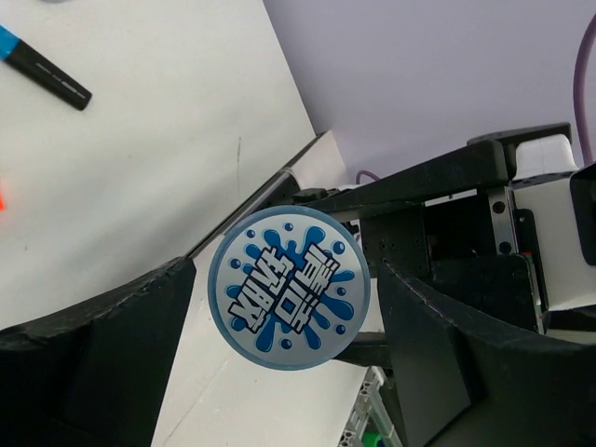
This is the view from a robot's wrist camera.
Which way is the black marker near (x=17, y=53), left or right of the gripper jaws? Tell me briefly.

That's left.

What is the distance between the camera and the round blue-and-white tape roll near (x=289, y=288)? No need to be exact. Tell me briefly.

Close to 6 inches.

